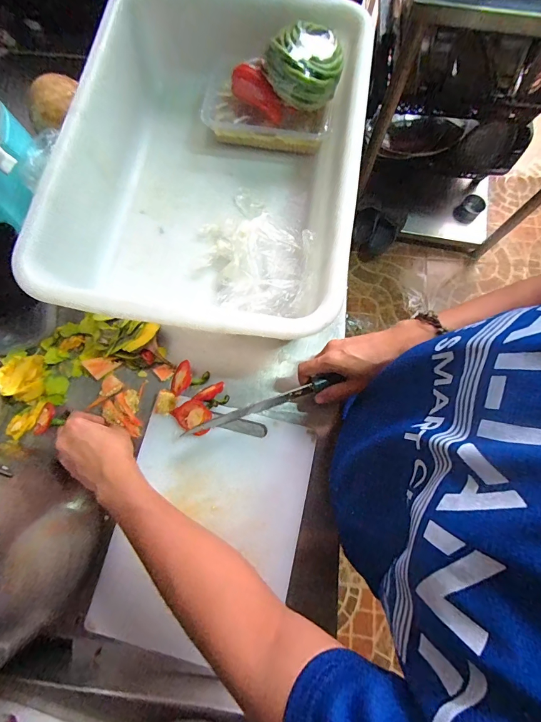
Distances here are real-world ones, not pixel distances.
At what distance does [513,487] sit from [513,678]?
0.250 ft

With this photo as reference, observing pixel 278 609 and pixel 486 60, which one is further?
pixel 486 60

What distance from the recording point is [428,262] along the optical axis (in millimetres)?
1406

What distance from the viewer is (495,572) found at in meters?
0.174

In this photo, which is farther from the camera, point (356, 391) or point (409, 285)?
point (409, 285)

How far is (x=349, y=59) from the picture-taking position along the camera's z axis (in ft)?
1.479

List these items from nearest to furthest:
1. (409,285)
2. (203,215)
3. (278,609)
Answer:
(278,609)
(203,215)
(409,285)

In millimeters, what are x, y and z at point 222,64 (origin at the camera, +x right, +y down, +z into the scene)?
(-76, -471, 539)

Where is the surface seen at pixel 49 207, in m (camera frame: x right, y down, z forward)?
(-0.256, -0.178, 0.392)

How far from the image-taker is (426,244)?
137.7 centimetres

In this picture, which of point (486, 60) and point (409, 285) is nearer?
point (486, 60)

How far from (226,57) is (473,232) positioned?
3.831ft

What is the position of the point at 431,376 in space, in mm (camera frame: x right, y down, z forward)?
(131, 12, 296)

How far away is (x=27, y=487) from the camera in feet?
1.063

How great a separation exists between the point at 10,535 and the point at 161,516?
11.6 cm

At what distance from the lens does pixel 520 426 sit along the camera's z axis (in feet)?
0.671

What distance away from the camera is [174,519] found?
0.329 metres

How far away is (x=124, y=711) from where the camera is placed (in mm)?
384

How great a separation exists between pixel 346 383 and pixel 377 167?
48.39 inches

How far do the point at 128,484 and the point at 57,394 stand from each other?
212mm

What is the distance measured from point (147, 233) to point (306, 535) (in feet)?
1.525

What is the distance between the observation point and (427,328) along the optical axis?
0.386 meters

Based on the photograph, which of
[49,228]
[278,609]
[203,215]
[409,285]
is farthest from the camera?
[409,285]
